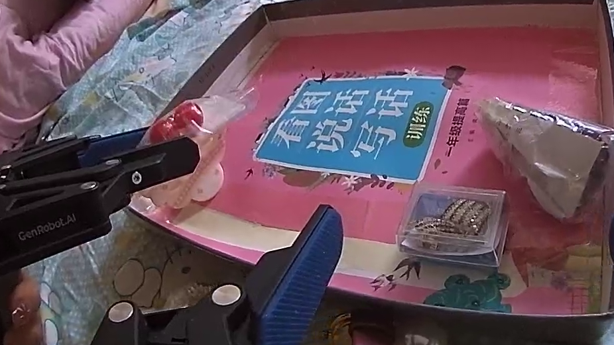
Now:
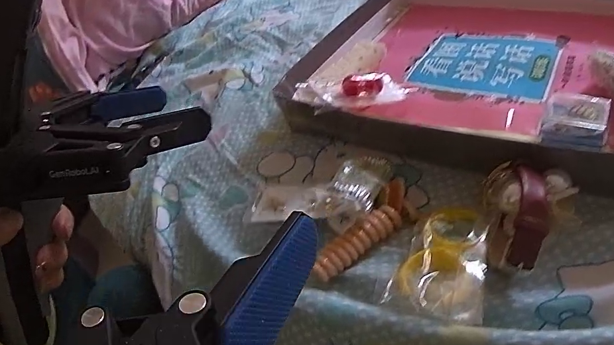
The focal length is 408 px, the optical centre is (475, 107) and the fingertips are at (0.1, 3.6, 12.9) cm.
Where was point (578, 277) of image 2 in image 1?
out of view
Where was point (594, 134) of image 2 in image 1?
[479, 253]
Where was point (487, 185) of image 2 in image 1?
[332, 335]
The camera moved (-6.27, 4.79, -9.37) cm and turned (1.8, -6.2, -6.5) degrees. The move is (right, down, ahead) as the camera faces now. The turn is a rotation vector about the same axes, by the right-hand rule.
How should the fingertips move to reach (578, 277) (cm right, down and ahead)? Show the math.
Same point in image 1: out of view, so can't triangulate
Depth ≈ 19.6 cm
Right of the camera ≈ 5.4 cm
Down from the camera ≈ 8.9 cm
From the fingertips = (right, down, depth) − fingertips = (5.4, 8.9, 19.6) − (0.1, 3.6, 12.9) = (5.3, 5.3, 6.7) cm
If I closed now, would that point be between the fingertips? no
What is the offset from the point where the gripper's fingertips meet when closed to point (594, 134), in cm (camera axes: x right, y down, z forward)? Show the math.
Same point in image 1: (479, 253)
Lens distortion: small
Corrected for the turn = (479, 253) rotated by (-1.8, 6.2, 6.5) degrees = (506, 270)
Parallax in y = 270 − 134 = 136 px
Pixels from centre = 270 − 107 = 163 px
Depth = (focal length × move down − pixels from centre × move ahead) ÷ parallax = (408 × 4.79 − 163 × (-9.37)) ÷ 136 = (1954.32 − (-1527.31)) ÷ 136 = 3481.63 ÷ 136 = 25.6 cm
Right of the camera ≈ 7.7 cm
Down from the camera ≈ 1.7 cm
From the fingertips = (right, down, depth) − fingertips = (7.7, 1.7, 25.6) − (0.1, 3.6, 12.9) = (7.6, -1.9, 12.7) cm
If I closed now, would that point be between the fingertips? no
